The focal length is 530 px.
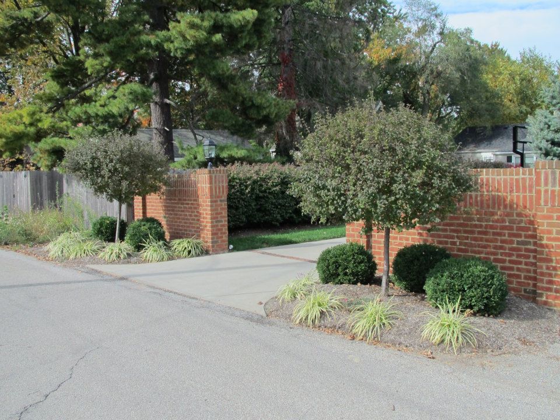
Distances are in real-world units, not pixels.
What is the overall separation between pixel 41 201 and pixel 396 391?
1598 centimetres

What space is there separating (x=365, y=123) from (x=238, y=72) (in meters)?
17.2

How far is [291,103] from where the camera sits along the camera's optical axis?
17.8 m

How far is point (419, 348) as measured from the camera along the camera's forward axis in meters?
5.52

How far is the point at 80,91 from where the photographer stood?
17938mm

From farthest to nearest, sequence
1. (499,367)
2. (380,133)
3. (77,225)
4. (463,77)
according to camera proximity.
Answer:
(463,77), (77,225), (380,133), (499,367)

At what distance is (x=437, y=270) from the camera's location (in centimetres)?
646

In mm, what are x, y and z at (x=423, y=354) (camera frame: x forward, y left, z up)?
(5395, -1467, -1485)

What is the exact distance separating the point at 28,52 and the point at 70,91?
8454 mm

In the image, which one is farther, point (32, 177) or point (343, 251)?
point (32, 177)

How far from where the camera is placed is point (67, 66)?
17.8m

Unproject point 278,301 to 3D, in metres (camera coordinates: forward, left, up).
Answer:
(7.38, 0.02, -1.28)

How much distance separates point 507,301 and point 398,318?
61.9 inches

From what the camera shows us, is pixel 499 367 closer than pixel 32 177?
Yes

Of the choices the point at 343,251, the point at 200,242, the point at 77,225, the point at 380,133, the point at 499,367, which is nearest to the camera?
the point at 499,367

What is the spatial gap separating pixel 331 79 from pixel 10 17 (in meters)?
13.0

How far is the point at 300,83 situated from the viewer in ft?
79.2

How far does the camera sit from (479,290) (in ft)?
19.5

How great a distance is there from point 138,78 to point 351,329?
14736mm

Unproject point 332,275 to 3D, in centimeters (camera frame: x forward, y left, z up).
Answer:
(784, -79, -97)

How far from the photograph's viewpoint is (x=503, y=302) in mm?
6074

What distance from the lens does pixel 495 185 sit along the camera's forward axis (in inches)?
279

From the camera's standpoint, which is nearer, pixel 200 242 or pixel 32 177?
pixel 200 242
